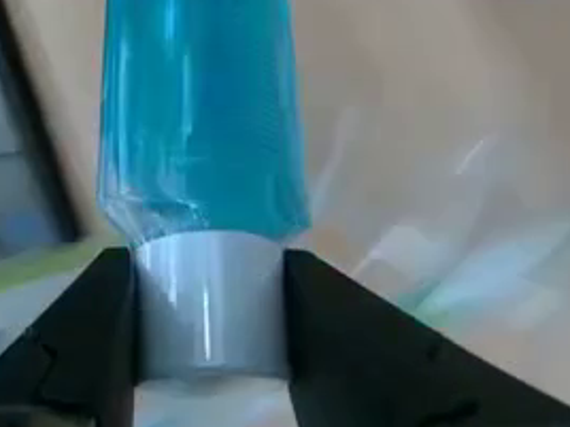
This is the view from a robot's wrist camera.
(1) Is the point at <124, 71> in excess of 6 centimetres from the lens?
Solution: yes
(2) Could you estimate how far the point at <220, 353> is from the camera?
Solution: 9.2 centimetres
(3) What's the range from the camera to the point at <43, 383>?
Solution: 6.3 centimetres
